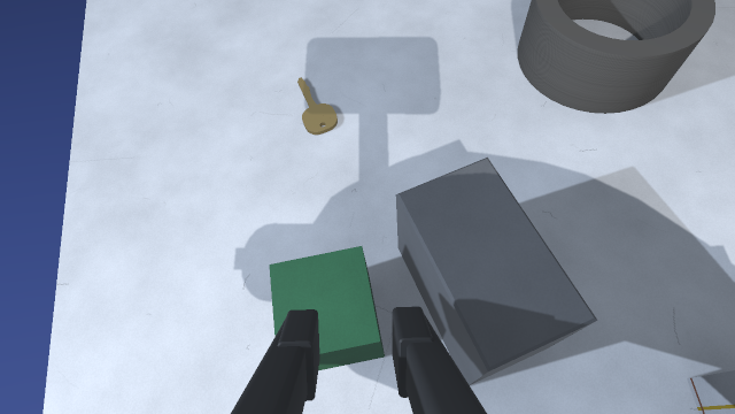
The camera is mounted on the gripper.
closer: the block at <334, 303> or the key at <317, 113> ... The block
closer: the point at <90, 9> or the point at <610, 235> ... The point at <610, 235>
closer: the point at <237, 161> or the point at <154, 64> ... The point at <237, 161>
